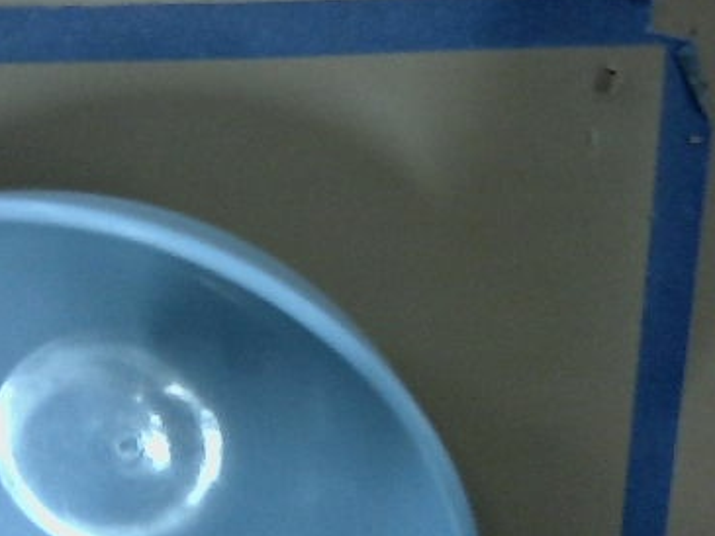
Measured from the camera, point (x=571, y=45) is 6.6 in away.
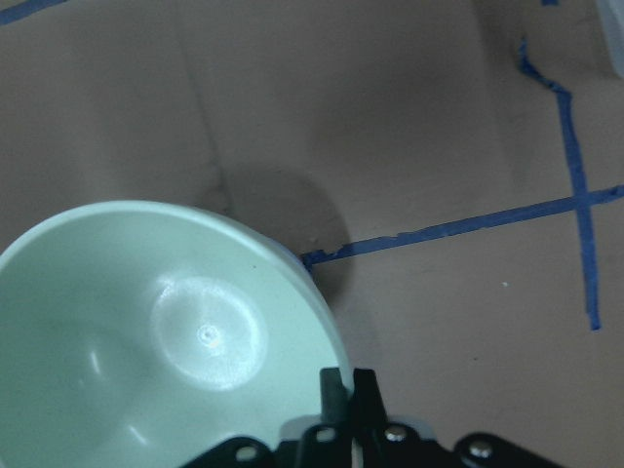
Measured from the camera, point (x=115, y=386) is 8.4 in away.
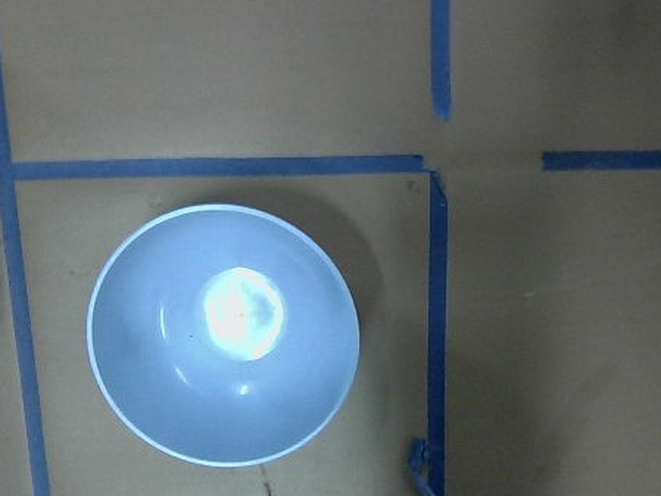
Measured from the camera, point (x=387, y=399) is 15.6 in away.
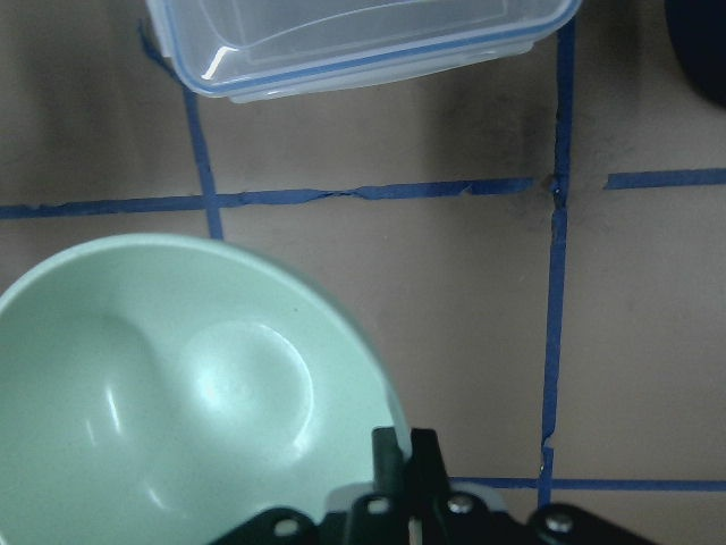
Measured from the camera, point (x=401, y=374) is 15.6 in away.
